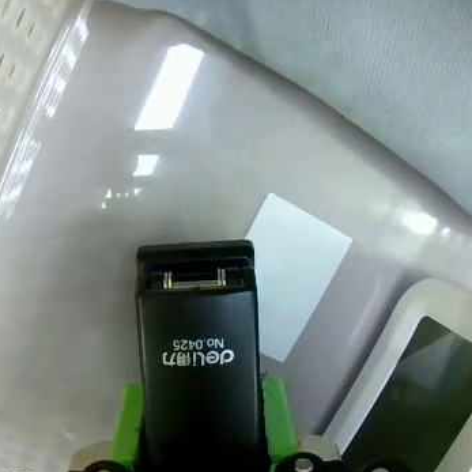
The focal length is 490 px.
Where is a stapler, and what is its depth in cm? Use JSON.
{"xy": [195, 339], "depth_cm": 10.5}
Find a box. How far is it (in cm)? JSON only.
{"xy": [453, 396], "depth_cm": 12.6}
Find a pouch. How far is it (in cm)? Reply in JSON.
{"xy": [414, 55], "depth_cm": 10.1}
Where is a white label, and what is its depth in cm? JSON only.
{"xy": [297, 265], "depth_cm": 16.4}
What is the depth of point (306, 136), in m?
0.153
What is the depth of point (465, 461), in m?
0.110
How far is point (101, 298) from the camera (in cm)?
16.0
